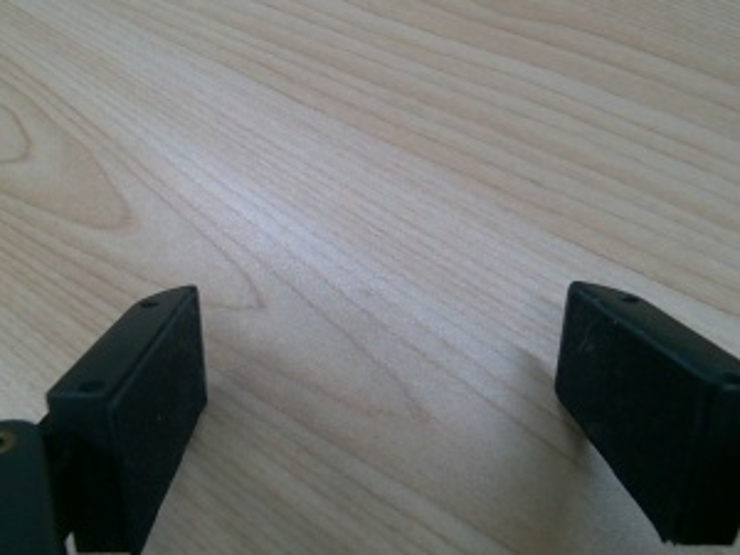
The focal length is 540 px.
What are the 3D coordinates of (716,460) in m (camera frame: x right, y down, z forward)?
(0.040, 0.021, 0.065)

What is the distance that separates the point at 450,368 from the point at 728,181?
92 mm

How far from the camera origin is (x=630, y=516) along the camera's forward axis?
10.1cm

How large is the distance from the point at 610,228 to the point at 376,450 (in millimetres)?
79

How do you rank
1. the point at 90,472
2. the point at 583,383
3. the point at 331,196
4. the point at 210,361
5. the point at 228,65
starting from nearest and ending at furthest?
the point at 90,472
the point at 583,383
the point at 210,361
the point at 331,196
the point at 228,65

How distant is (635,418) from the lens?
0.246 ft

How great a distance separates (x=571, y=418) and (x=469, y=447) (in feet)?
0.071

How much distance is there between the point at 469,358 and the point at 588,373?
0.031 meters

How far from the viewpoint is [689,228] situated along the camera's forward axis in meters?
0.135

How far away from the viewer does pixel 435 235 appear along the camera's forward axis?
0.422ft

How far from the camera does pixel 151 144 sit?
0.138 metres

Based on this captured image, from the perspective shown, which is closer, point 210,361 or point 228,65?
point 210,361

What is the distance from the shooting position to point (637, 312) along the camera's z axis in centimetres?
8.1

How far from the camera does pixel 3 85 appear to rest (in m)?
0.146

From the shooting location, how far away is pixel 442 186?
136 mm

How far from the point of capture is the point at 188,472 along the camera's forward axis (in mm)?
99

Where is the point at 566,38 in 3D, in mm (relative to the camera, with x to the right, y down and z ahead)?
(60, -73, 168)

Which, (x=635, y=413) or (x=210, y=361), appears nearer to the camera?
(x=635, y=413)

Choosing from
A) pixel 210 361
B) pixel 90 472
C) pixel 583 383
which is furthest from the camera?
pixel 210 361

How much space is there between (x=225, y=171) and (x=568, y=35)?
0.114 m

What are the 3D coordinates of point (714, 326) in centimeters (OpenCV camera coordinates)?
(7.5, 1.1, 12.2)

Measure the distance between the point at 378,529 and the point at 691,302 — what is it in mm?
86

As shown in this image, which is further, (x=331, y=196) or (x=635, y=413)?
(x=331, y=196)
